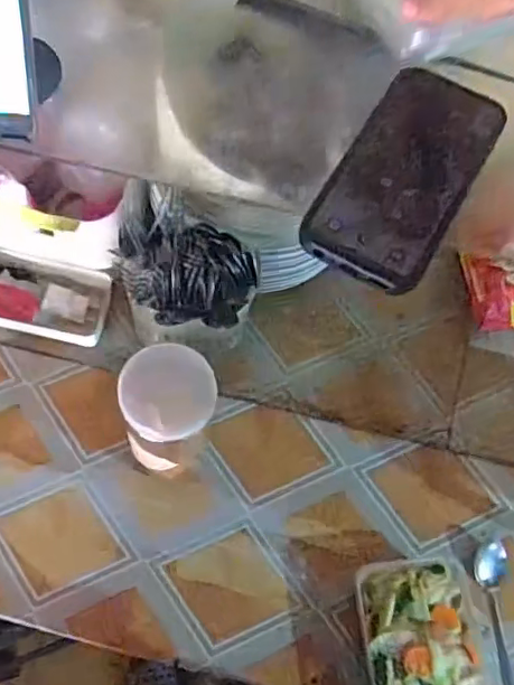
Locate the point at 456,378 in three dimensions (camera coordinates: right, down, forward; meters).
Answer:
(0.243, 0.049, 0.801)

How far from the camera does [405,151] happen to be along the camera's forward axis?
444 mm

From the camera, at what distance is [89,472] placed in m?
0.697

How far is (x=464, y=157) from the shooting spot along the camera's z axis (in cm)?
45.1

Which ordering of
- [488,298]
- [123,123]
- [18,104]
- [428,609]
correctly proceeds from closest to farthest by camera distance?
1. [18,104]
2. [428,609]
3. [123,123]
4. [488,298]

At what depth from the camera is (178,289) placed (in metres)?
0.641

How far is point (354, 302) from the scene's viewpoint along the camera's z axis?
2.664 feet

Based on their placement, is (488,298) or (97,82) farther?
(488,298)

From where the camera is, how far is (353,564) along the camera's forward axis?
691 mm

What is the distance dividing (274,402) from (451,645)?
12.87 inches

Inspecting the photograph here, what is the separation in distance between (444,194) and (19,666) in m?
1.291

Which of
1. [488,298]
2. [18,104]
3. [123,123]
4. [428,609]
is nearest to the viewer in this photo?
[18,104]

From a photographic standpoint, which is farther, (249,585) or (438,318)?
(438,318)

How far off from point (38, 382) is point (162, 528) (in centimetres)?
23.1

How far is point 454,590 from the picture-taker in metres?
0.645

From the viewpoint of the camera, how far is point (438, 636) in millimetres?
620

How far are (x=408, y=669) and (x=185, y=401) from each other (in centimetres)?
35.1

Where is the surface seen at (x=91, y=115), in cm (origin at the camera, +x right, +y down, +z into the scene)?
(-17.9, -23.8, 70.5)

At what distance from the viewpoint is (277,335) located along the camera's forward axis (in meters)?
0.787

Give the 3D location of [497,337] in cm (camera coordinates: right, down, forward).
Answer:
(29.3, -0.1, 81.4)

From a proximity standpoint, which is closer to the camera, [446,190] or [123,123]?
[446,190]

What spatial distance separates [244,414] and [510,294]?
14.02 inches

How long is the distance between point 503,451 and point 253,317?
13.40 inches
